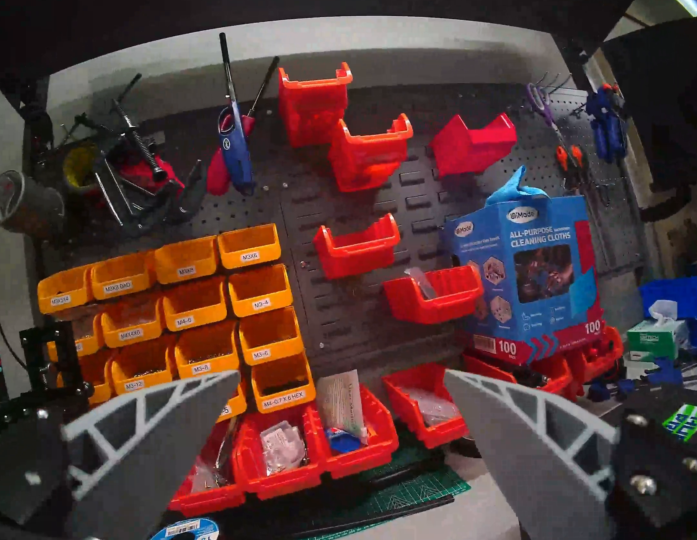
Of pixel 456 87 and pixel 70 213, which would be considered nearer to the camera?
pixel 70 213

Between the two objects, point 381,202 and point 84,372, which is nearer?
point 84,372

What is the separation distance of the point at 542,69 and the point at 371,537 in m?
1.291

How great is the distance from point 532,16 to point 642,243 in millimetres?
677

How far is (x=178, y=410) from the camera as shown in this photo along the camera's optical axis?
7.5 centimetres

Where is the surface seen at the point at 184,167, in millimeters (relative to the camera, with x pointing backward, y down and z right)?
(-548, -191, -299)

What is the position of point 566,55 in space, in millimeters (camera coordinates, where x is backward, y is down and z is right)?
(-832, -664, 668)

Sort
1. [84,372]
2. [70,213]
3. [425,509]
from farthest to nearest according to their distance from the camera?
[70,213]
[84,372]
[425,509]

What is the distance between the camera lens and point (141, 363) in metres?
0.449

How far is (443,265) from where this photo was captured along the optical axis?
0.621 m

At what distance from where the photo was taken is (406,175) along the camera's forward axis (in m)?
0.632

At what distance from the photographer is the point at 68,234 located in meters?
0.483

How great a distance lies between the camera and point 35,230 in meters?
0.400

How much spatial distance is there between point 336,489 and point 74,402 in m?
0.414

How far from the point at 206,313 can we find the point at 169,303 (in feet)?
0.218

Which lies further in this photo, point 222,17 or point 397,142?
point 222,17

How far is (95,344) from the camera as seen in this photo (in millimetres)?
415

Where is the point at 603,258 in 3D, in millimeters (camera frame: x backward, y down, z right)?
(-712, -34, 631)

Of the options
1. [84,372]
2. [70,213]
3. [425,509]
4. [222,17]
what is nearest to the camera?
[425,509]

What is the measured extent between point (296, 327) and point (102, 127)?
447mm

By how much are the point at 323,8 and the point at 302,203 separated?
43.2 centimetres

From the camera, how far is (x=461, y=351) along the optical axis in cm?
58.2

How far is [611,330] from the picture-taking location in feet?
1.624
